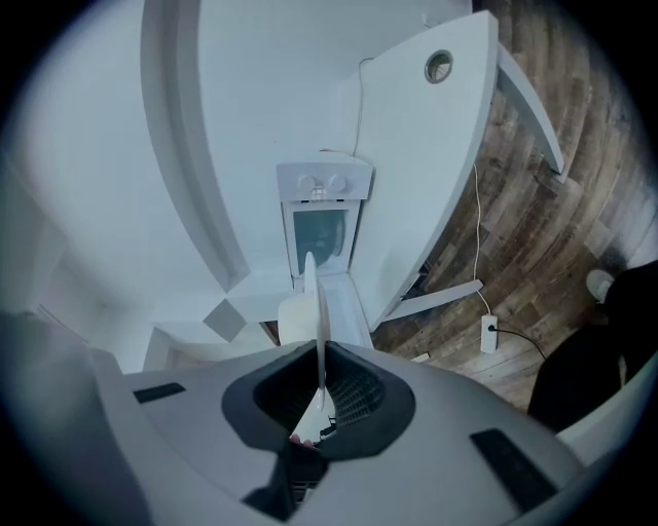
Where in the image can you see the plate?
[315, 309]

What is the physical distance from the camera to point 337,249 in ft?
1.969

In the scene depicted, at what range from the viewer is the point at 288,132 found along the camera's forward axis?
50.2 cm

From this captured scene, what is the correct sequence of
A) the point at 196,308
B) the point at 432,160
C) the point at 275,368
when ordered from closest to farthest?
the point at 275,368 → the point at 432,160 → the point at 196,308

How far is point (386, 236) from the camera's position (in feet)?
1.232

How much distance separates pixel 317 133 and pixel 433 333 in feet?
5.058

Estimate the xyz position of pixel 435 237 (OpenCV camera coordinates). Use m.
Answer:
(0.185, -0.043, 0.239)

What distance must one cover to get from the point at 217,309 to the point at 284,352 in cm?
101.9

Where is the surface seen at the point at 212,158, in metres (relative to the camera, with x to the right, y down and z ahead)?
(-0.493, -0.437, 0.488)

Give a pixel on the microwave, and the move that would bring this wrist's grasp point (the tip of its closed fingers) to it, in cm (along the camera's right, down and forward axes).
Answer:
[321,221], offset (-2.0, -18.7, 39.0)

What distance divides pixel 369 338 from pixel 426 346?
109.6cm

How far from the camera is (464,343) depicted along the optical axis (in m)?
0.785

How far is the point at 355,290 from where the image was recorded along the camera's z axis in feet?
2.008

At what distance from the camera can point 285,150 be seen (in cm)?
55.2

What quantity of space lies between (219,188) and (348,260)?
2.197 ft

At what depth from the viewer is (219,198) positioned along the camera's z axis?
618mm

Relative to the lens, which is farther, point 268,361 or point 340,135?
point 340,135

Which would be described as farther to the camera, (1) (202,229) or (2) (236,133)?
(1) (202,229)

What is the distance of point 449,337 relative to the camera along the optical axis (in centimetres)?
91.1
